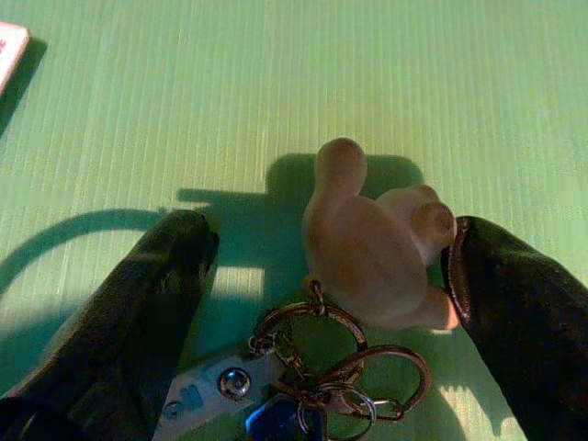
Q: Given the spot at 125,100 and the tan figure charm located at 372,243, return the one closer to the camera.
A) the tan figure charm located at 372,243
B) the spot at 125,100
A: A) the tan figure charm located at 372,243
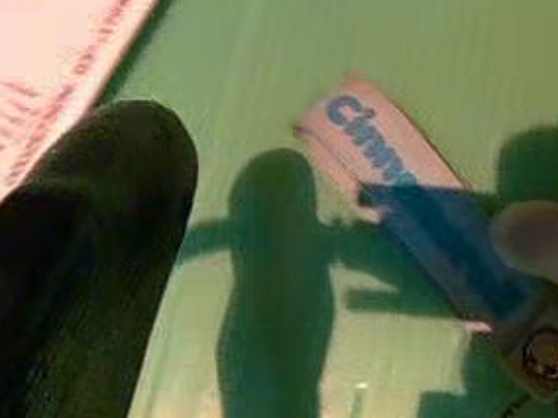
Q: Given the spot at 87,81 and the spot at 91,393, return the one closer to the camera.
A) the spot at 87,81
B) the spot at 91,393
A: B) the spot at 91,393
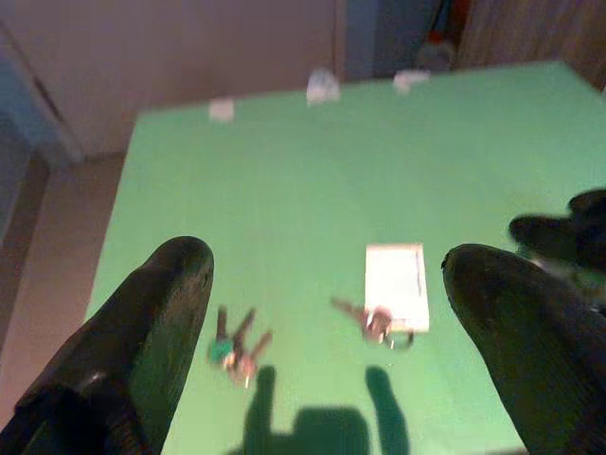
Q: Given the teal tag located at 223,349 and the spot at 177,288, return the one closer to the camera.
A) the spot at 177,288
B) the teal tag located at 223,349
A: A) the spot at 177,288
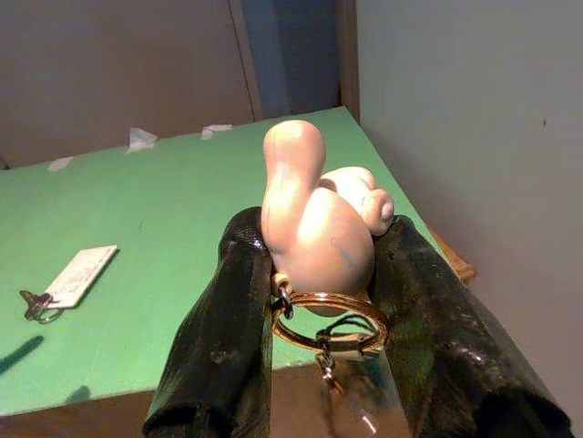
Q: Given the spot at 290,217 and the spot at 35,309, return the one closer to the camera.
A) the spot at 35,309
B) the spot at 290,217
A: B) the spot at 290,217
